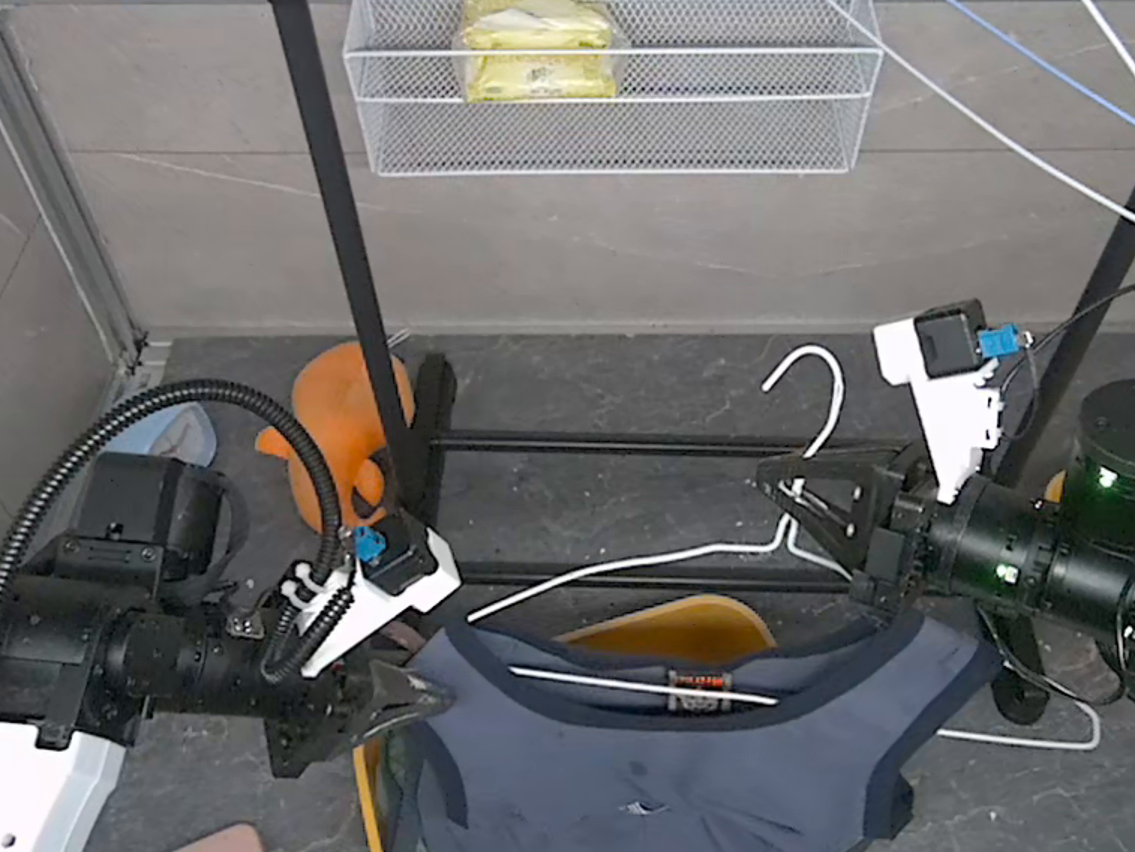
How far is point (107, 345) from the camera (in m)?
1.25
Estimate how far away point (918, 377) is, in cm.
52.6
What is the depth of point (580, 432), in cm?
114.9
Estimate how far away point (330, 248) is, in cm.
80.2
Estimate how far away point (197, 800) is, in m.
0.90
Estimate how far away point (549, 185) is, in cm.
111.3
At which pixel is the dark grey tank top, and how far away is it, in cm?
(571, 813), 75.0 cm
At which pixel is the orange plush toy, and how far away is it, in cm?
(333, 386), 107.4 cm
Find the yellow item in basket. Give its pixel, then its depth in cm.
(519, 48), 88.7 cm
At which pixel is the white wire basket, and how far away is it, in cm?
(509, 72), 87.9 cm
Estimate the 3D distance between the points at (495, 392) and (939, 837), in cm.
61.7
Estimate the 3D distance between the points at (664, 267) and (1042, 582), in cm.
73.1
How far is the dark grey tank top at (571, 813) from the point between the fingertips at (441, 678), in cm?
17.1
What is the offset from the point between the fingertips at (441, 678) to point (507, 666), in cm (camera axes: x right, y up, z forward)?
3.8, 0.5, 1.2
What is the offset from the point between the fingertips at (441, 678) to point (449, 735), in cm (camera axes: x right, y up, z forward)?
0.1, -4.0, 2.3
